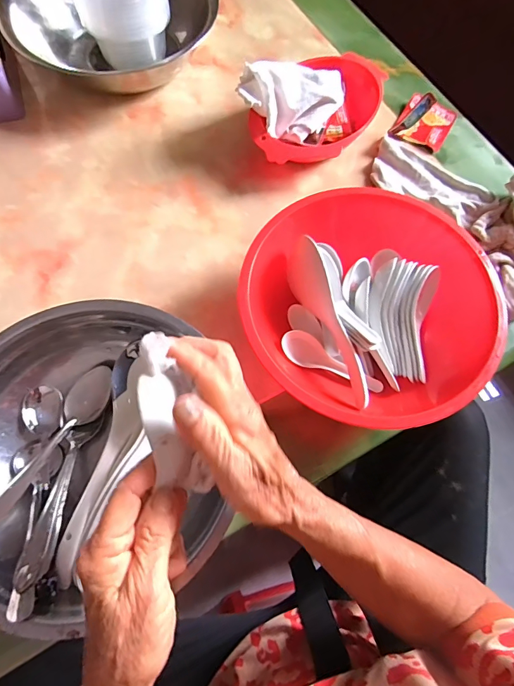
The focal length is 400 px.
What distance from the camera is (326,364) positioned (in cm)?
41.8

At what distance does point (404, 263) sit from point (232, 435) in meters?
0.282

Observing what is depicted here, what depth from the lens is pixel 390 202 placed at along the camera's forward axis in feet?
1.434

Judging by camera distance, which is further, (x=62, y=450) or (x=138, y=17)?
(x=138, y=17)

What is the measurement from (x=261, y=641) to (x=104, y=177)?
1.832ft

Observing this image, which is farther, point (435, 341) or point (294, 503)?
point (435, 341)

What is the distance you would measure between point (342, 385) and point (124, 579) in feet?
0.846

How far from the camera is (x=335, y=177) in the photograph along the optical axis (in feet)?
1.758

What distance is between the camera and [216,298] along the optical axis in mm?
460

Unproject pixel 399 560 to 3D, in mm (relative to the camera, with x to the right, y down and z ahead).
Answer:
(102, 156, 282)

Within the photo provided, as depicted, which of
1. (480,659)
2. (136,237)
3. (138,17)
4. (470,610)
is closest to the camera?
(480,659)

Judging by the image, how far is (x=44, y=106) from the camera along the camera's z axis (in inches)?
22.76

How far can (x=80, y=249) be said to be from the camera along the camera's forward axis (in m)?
0.479

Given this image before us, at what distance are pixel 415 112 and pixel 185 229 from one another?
0.347m

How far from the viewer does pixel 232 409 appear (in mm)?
238

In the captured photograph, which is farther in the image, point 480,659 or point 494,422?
point 494,422

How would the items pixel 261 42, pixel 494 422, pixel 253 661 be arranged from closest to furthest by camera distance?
pixel 253 661 < pixel 261 42 < pixel 494 422

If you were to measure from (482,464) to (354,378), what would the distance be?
20.7cm

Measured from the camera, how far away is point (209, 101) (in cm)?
57.8

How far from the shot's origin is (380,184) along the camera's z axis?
51.4 centimetres

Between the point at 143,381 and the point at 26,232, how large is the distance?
35.7 centimetres

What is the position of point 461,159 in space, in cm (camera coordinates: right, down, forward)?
(27.8, -24.8, 54.5)

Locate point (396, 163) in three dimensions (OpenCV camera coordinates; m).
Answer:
(0.186, -0.238, 0.536)
